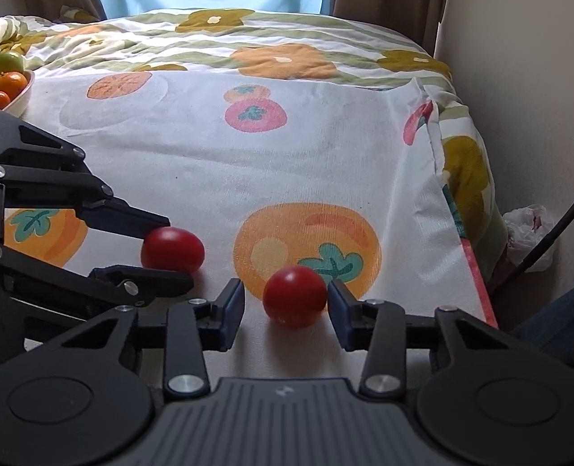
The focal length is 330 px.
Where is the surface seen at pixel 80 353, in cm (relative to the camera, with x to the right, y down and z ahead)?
(-4.5, 2.8, 6.0)

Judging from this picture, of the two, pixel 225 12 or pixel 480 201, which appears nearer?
pixel 480 201

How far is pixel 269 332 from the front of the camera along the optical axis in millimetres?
168

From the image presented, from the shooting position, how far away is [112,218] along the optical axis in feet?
0.513

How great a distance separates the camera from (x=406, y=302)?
0.143m

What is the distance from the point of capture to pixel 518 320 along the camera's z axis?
2.105ft

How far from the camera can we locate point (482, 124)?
0.888 meters

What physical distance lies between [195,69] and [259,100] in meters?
0.551

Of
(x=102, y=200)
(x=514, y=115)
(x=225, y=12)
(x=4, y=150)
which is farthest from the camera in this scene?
(x=225, y=12)

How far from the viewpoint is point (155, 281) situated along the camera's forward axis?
0.495 feet

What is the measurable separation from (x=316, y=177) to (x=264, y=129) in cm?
7.5

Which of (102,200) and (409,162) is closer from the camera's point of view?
(102,200)

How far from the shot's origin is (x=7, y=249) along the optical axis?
90mm

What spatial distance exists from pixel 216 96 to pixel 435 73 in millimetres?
703

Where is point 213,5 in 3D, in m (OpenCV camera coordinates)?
(-0.358, -1.101, 1.326)

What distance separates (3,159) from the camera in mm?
107

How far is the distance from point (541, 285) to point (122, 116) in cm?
82.2

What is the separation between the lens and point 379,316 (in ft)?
0.301

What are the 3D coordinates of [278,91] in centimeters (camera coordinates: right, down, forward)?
(-0.9, -14.9, 33.1)

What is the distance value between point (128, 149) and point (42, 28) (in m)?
1.501

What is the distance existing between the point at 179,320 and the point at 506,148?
3.159 feet

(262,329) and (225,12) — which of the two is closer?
(262,329)

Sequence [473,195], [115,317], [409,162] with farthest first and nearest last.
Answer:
[473,195], [409,162], [115,317]
